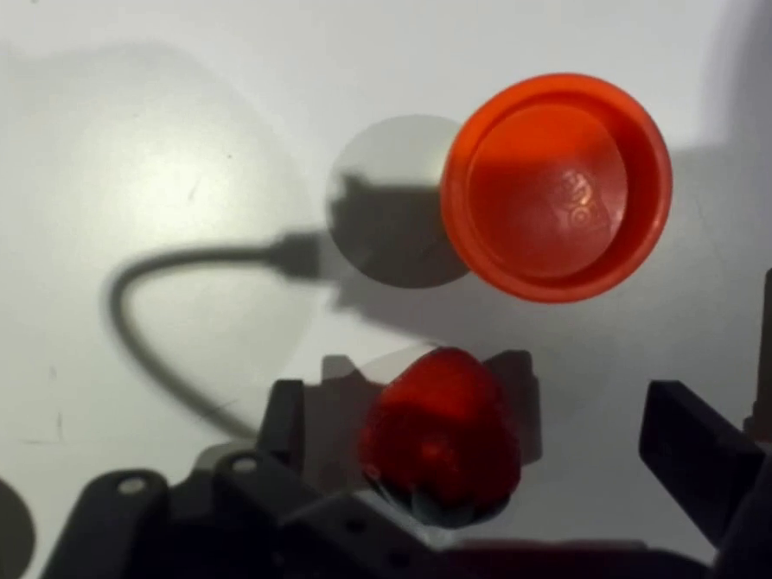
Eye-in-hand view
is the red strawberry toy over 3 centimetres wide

Yep.

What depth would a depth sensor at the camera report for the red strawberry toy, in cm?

16.7

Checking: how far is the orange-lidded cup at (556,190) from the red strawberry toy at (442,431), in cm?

6.7

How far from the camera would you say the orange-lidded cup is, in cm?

14.6

